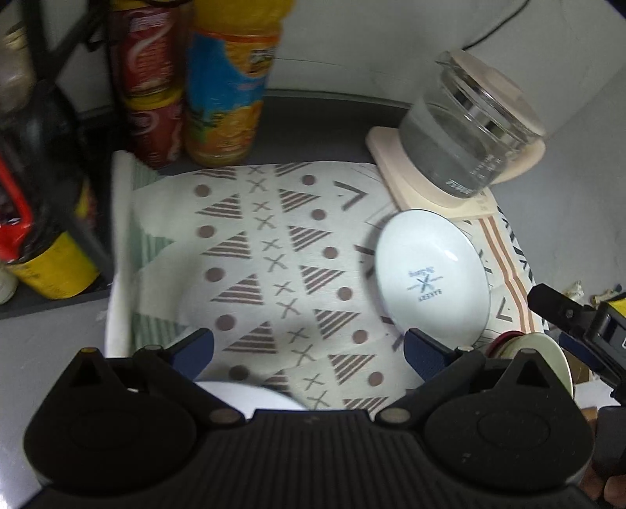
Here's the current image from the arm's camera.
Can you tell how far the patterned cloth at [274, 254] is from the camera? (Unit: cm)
27.9 centimeters
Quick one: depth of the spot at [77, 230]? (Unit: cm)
12.2 centimeters
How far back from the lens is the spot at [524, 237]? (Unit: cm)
85.5 centimeters
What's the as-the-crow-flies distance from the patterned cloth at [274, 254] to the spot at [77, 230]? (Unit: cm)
18.3 centimeters
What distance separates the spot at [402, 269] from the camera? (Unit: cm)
31.5 centimeters
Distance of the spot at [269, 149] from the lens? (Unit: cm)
32.1 centimeters
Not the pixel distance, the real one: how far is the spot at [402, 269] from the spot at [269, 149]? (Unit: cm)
20.4 centimeters
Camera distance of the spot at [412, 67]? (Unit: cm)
33.4 centimeters
